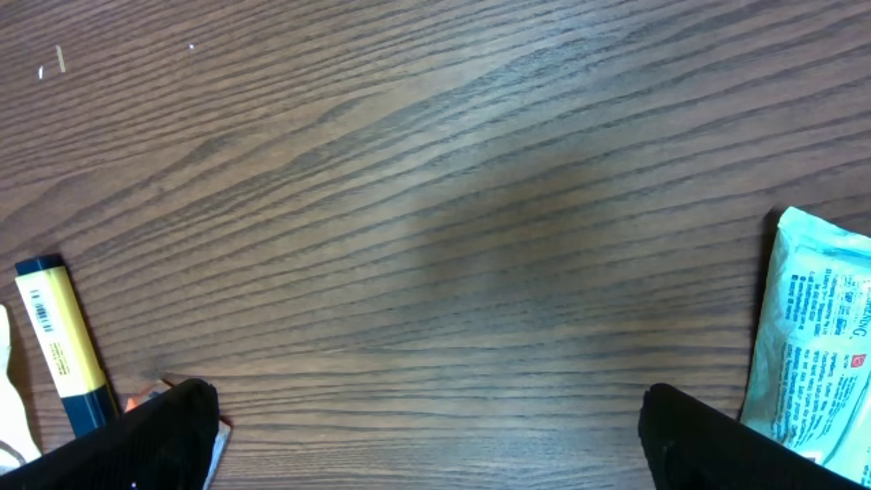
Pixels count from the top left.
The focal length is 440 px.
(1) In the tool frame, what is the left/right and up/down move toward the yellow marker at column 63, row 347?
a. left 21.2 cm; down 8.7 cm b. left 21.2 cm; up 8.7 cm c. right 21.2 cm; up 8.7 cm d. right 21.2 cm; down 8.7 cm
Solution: a
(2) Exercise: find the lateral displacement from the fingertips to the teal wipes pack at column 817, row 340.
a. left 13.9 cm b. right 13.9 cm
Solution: b
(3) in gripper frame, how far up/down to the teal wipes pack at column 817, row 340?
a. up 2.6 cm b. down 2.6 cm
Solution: b
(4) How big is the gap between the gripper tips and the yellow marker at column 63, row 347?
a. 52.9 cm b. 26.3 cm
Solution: b
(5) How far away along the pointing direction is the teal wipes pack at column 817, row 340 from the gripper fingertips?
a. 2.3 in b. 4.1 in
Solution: a
